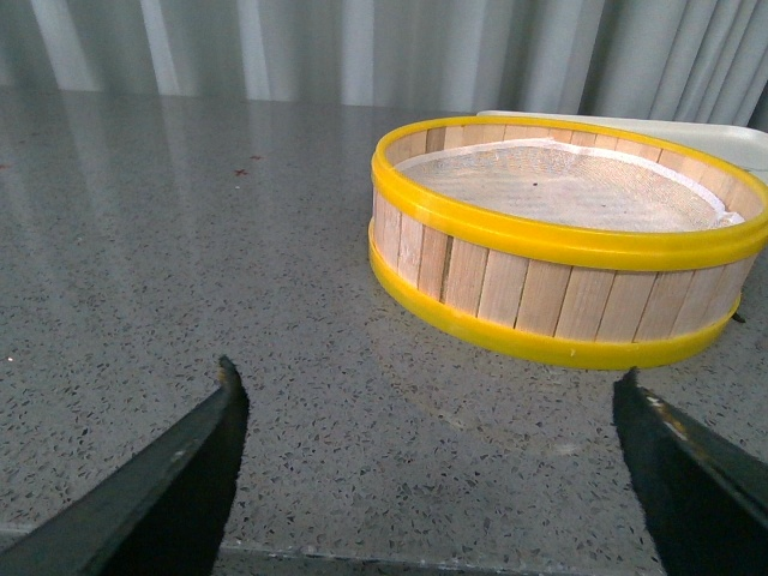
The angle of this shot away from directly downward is 59 degrees.
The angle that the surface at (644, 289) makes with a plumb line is 0 degrees.
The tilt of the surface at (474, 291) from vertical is 1 degree.
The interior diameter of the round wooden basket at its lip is 221 mm.
